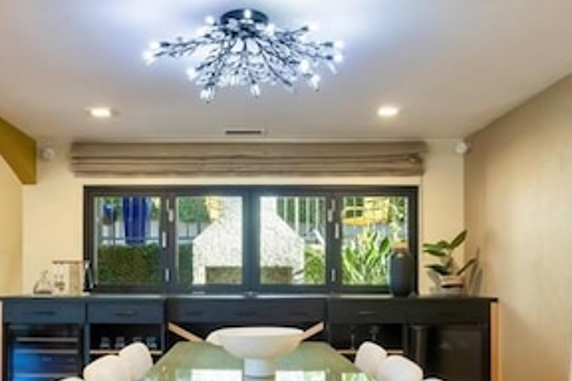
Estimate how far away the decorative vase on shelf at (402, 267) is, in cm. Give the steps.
Edge pixels: (402, 245), (402, 296)
Real span ~ 39.8 cm
Span in the image = 296 - 245 = 51 px
Focal length ~ 630 px
Depth = focal length * real span / span in the image = 630 * 39.8 / 51 = 491.6 cm
